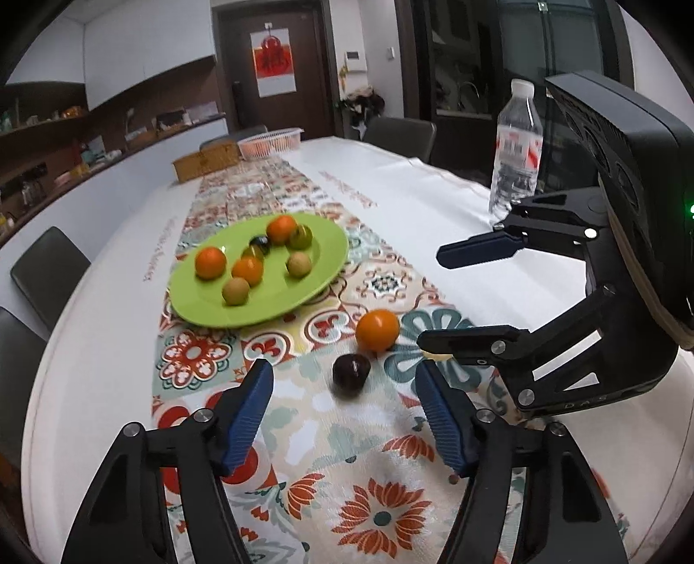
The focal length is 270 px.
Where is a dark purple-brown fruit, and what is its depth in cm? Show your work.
Position in the image: (350, 371)
Opposite edges: (351, 353), (351, 395)
Size in the image = 395 - 353 = 42 px
Physical size ≈ 2.9 cm
Depth = focal length * physical size / size in the image = 270 * 2.9 / 42 = 18.6 cm
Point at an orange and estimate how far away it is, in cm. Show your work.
Position in the image: (379, 328)
Opposite edges: (355, 331), (399, 331)
Size in the image = 399 - 355 = 44 px
Physical size ≈ 3.3 cm
Depth = focal length * physical size / size in the image = 270 * 3.3 / 44 = 20.2 cm
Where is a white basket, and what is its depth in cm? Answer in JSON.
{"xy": [268, 143], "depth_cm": 83.8}
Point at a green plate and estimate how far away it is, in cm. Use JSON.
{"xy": [196, 300], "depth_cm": 25.4}
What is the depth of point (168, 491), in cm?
11.9
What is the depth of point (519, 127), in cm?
22.4
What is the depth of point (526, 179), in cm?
26.0
